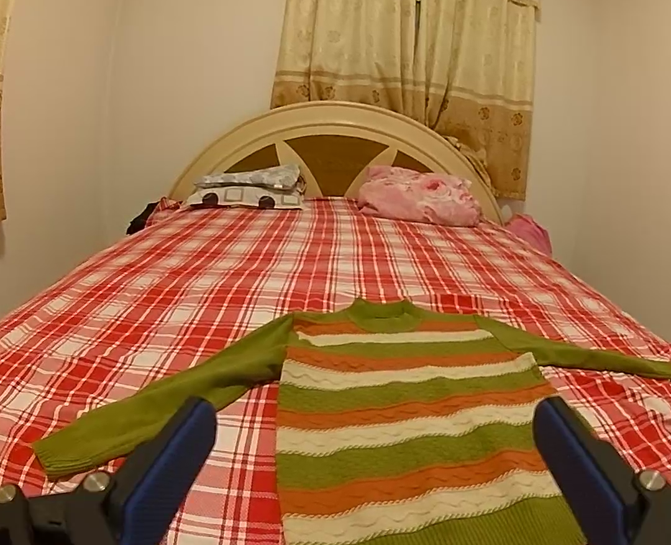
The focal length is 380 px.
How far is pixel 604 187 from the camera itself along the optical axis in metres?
1.82

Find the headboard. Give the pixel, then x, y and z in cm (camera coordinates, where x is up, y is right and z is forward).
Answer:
(333, 141), at (70.4, -1.7, 196.1)

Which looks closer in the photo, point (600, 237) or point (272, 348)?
point (272, 348)

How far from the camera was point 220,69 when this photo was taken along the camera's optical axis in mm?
1878

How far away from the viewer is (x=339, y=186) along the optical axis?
6.686 ft

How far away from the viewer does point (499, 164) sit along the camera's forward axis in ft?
6.54

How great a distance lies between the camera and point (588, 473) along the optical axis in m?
0.07

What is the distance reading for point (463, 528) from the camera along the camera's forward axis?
0.28 metres

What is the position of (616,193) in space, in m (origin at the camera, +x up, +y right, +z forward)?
(0.484, 1.598, 1.721)

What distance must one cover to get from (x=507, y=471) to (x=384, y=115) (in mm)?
1901

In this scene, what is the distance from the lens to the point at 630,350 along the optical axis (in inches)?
24.18

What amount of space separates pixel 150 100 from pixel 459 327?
7.052 ft

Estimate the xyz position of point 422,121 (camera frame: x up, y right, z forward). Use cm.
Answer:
(83.8, 46.2, 194.1)

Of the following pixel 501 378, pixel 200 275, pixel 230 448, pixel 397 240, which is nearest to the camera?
pixel 230 448

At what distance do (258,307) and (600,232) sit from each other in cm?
210.1

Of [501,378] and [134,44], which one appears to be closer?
[501,378]

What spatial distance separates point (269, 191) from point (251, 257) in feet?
2.59

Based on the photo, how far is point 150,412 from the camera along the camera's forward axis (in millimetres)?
412
